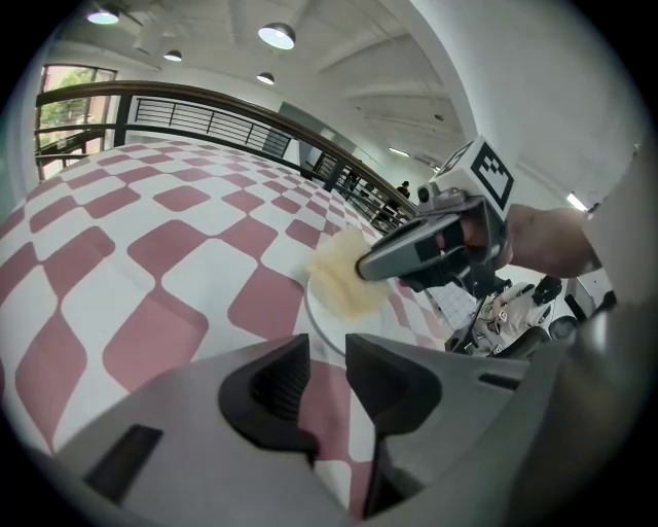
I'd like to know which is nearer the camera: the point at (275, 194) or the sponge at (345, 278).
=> The sponge at (345, 278).
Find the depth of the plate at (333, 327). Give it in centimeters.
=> 16.3cm.
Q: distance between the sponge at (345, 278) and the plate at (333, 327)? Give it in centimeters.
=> 6.0cm.
